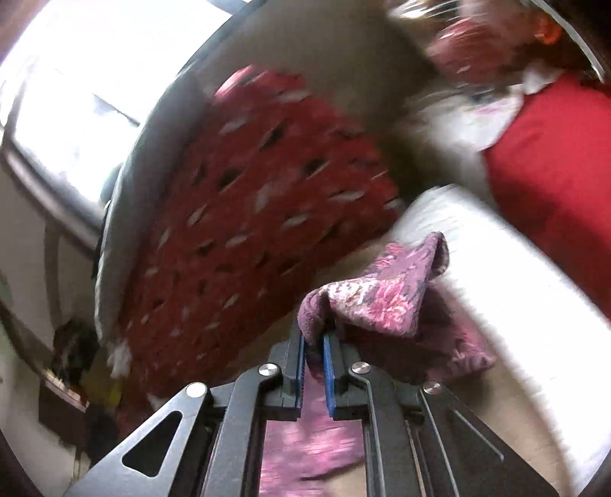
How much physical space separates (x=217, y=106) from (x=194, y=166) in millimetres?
93

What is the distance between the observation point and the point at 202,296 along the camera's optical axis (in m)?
0.415

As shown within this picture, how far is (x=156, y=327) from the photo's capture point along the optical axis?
0.455 metres

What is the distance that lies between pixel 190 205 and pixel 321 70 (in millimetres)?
427

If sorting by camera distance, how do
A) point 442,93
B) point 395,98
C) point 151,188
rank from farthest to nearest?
point 395,98 > point 442,93 > point 151,188

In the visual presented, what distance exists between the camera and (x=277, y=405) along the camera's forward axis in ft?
0.216

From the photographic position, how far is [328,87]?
1.451 ft

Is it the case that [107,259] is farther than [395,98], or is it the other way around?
[395,98]

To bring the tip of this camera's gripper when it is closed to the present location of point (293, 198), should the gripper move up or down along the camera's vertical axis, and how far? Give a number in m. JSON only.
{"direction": "up", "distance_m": 0.124}

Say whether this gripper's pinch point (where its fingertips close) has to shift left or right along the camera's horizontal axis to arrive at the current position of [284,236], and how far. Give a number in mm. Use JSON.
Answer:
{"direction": "left", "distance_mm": 38}

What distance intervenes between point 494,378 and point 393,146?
0.532 m

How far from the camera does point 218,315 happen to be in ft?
1.460

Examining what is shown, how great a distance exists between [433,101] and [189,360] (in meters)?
0.856

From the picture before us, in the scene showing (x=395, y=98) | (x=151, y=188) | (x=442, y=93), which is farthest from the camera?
(x=395, y=98)

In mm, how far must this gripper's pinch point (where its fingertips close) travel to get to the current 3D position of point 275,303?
319

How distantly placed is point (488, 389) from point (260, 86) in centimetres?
41.1

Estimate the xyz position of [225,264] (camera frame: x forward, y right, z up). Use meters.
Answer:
(0.383, -0.142, -0.008)

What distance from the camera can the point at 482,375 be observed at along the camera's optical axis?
12.9 centimetres

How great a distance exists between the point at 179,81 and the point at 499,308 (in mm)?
431

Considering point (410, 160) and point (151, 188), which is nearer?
point (151, 188)

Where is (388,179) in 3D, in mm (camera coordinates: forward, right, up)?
(332, 123, 123)

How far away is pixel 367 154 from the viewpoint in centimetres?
30.5

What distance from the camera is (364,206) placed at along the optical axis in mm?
348

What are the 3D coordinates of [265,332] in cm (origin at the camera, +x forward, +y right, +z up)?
(40.5, -7.8, -13.2)

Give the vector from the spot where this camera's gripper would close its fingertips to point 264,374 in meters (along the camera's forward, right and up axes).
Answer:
(-0.054, -0.017, -0.004)

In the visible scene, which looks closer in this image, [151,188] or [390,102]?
[151,188]

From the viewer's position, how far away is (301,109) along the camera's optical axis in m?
0.269
